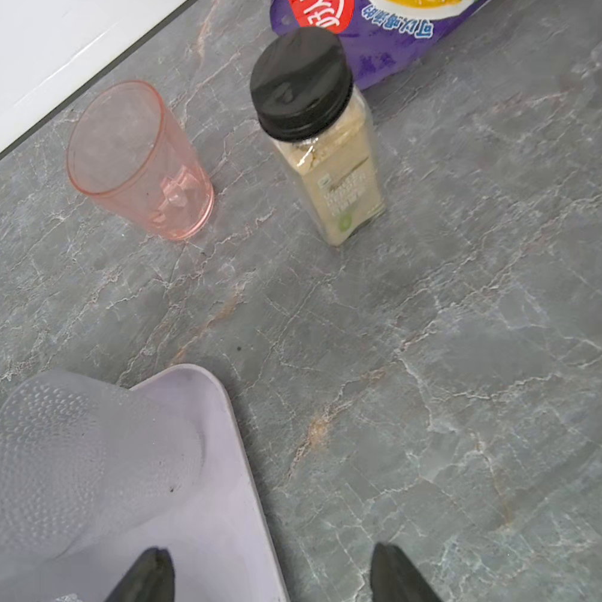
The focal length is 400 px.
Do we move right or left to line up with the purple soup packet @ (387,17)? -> Right
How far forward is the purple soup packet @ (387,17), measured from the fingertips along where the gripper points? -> 26 centimetres
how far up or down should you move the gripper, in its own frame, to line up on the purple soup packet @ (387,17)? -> Up: 14 centimetres
